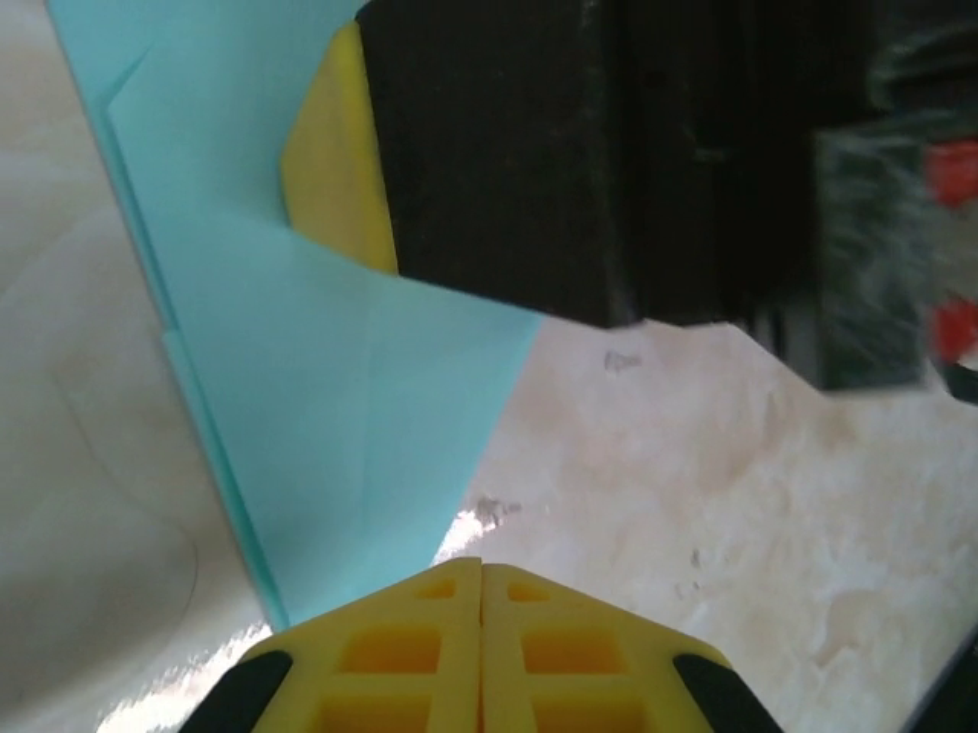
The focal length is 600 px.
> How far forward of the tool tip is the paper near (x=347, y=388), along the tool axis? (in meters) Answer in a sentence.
The remaining forward travel before the fingers are even with the paper near (x=347, y=388) is 0.040 meters.
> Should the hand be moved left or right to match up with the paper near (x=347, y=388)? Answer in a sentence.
With respect to the fingers, the paper near (x=347, y=388) is located on the left.
